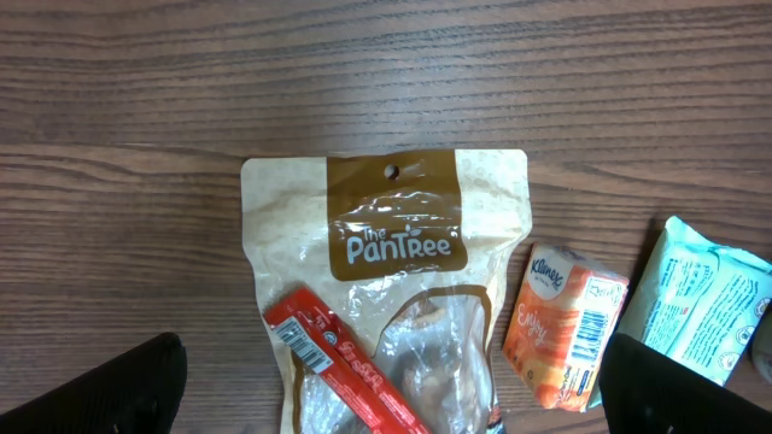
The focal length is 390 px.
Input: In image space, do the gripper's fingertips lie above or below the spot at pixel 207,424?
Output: above
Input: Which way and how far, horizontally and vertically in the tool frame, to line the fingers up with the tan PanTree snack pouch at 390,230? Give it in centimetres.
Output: right: 0.2 cm; down: 2.3 cm
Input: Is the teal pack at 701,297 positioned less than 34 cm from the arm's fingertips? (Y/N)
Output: Y
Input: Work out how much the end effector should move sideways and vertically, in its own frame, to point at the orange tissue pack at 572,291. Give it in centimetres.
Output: right: 9.1 cm; down: 4.4 cm
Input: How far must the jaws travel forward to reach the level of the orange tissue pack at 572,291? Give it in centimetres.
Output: 8.5 cm
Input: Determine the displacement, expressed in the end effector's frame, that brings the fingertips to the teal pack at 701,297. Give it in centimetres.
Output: right: 18.6 cm; down: 7.0 cm; forward: 11.5 cm
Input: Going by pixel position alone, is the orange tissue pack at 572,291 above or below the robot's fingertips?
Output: above
